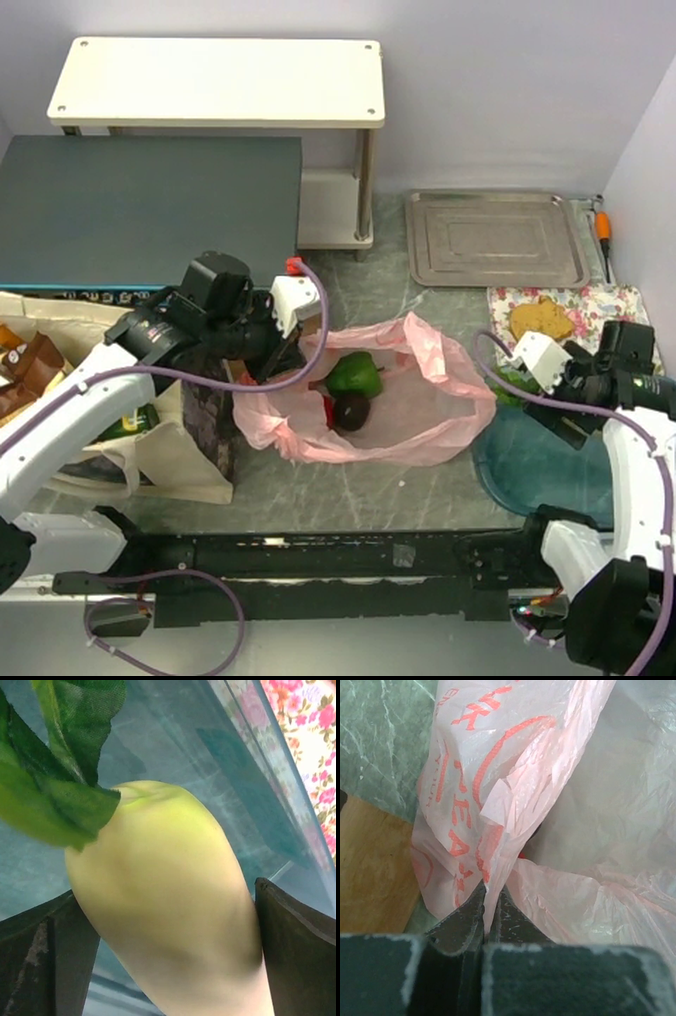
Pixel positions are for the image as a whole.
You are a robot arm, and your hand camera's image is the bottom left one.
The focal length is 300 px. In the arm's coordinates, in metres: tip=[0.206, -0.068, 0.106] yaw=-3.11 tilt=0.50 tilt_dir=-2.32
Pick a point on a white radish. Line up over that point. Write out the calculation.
White radish: pixel (155, 834)
Where the gripper would land: (179, 884)
Error right in the picture ≈ -0.017 m
Error up in the picture ≈ 0.046 m
Picture right, in the arm's axes = (cos(yaw), sin(yaw)) = (cos(-3.11), sin(-3.11)) = (-1.000, -0.032)
Picture up, in the arm's axes = (-sin(yaw), cos(yaw)) = (0.032, -1.000)
Move = error right · picture right + error up · picture up = -0.017 · (-1.000, -0.032) + 0.046 · (0.032, -1.000) = (0.018, -0.045) m
New position = tip + move = (0.206, -0.068) + (0.018, -0.045) = (0.224, -0.113) m
Length of the move = √(0.018² + (-0.045)²) = 0.048 m
Lined up before the move (within 0.02 m)? 0.048 ≥ 0.02, so no
